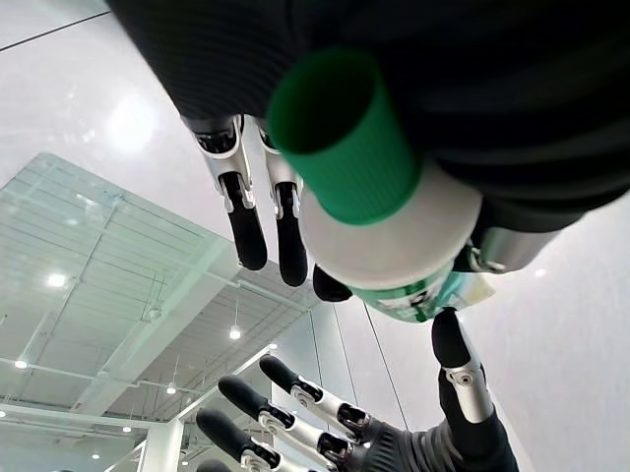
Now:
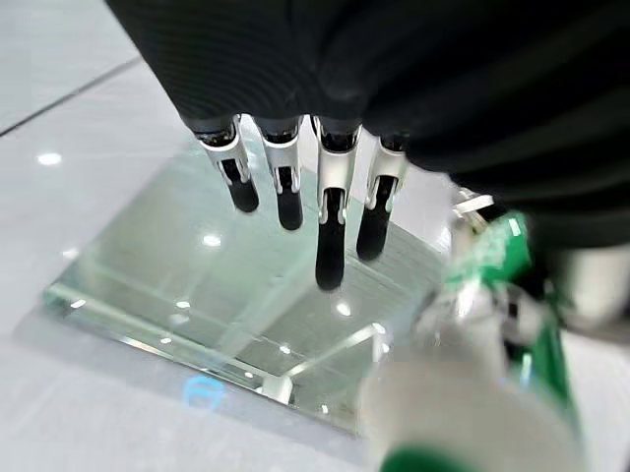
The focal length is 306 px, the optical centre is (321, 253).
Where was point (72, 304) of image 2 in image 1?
out of view
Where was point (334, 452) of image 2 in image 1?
out of view
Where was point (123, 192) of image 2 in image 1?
out of view
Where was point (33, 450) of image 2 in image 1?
out of view
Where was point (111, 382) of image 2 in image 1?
out of view
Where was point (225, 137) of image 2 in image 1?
on the gripper
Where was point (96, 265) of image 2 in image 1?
out of view
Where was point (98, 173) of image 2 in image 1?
out of view
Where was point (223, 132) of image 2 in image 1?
on the gripper
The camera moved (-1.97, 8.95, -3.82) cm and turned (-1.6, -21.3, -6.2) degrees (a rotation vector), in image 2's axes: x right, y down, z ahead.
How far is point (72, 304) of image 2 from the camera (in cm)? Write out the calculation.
In image 1: out of view, so can't triangulate
Depth ≈ 40.7 cm
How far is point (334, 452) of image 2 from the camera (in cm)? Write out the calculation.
In image 1: out of view, so can't triangulate
Depth ≈ 49.0 cm
